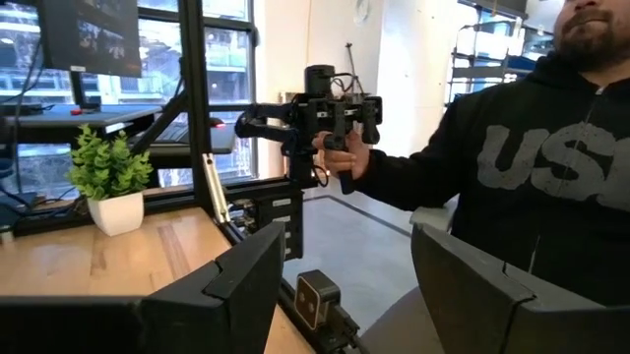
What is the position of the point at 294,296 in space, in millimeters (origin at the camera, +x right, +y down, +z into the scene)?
(-28, 140, 383)

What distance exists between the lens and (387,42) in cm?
322.6

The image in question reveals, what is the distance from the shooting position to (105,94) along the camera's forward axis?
9.299 feet

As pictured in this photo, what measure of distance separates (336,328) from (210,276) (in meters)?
0.28

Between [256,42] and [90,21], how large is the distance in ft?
8.38

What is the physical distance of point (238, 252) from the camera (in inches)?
3.13

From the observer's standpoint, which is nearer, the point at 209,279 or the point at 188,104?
the point at 209,279

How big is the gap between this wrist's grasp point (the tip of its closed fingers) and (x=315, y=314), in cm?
23.3

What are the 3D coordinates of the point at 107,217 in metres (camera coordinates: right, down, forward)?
(-0.342, 0.061, 0.513)

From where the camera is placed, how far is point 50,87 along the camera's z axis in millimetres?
2552

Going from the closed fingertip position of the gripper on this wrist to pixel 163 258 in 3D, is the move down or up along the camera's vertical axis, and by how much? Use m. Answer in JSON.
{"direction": "down", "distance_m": 0.097}

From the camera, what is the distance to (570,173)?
1.541 ft

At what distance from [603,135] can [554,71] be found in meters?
0.13

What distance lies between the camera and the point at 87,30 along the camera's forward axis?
0.92m

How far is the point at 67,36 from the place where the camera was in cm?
83.1

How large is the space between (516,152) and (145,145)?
0.65m

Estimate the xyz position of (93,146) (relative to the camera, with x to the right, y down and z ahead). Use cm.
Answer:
(-36.4, -5.6, 51.1)

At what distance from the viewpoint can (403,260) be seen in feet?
7.03

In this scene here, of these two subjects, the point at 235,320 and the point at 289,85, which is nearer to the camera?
the point at 235,320

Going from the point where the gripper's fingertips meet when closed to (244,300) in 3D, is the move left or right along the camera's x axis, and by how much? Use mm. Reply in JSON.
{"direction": "left", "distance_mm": 26}

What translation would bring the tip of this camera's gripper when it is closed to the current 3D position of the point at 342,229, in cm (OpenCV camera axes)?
(18.4, 37.9, 247.1)

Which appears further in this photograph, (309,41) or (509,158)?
(309,41)

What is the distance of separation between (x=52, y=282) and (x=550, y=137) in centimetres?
73.7

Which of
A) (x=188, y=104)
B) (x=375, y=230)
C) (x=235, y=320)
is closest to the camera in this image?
(x=235, y=320)

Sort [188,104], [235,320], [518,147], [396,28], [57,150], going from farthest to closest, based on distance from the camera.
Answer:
[396,28] → [57,150] → [188,104] → [518,147] → [235,320]

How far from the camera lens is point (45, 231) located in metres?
0.54

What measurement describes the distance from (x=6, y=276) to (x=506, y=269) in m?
0.57
